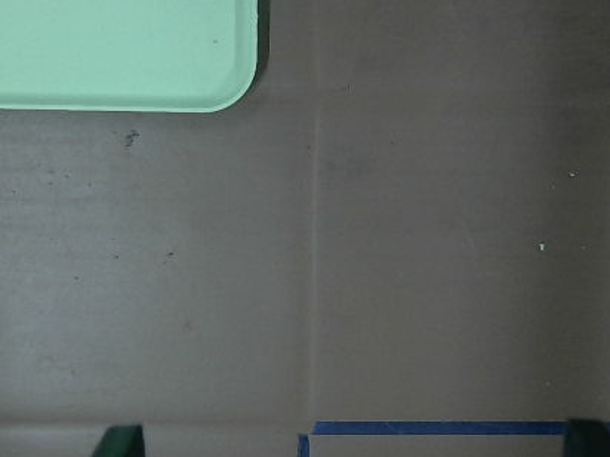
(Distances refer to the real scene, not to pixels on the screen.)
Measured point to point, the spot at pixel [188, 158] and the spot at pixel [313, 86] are 3.8 inches apart.
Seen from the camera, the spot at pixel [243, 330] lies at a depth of 19.1 inches.
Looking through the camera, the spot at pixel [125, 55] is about 17.1 inches away.
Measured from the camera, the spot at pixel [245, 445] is 20.0 inches away.
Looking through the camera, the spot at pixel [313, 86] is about 17.5 inches away.
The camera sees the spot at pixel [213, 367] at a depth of 19.4 inches.
